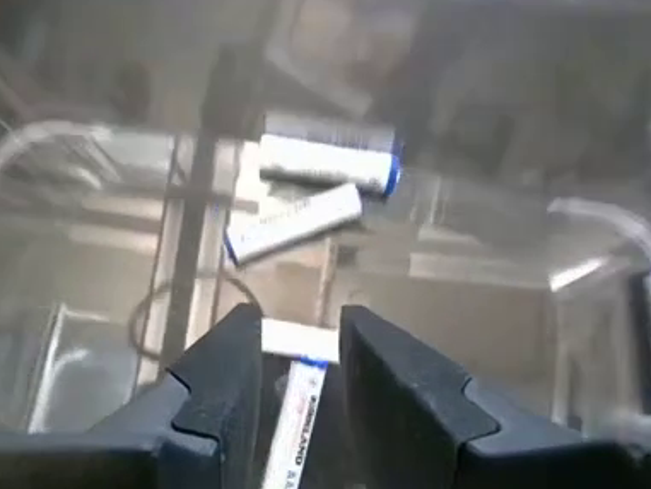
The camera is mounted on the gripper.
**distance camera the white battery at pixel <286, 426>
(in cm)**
Maybe 16.7 cm.

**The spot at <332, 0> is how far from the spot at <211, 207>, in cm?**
Around 8.9 cm, point to point.

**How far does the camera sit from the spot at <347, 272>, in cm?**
Its depth is about 18.2 cm.

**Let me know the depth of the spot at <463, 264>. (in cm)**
Its depth is about 18.5 cm.

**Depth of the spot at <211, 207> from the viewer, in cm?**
Its depth is about 18.1 cm.

